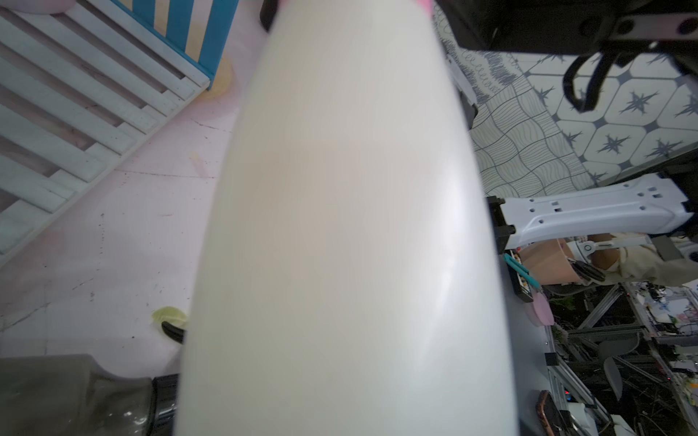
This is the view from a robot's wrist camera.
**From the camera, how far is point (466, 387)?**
Looks like 0.05m.

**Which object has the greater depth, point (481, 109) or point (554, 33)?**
Farther: point (481, 109)

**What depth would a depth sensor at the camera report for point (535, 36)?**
That's 0.14m.

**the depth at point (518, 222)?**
The camera is 0.35m from point (518, 222).

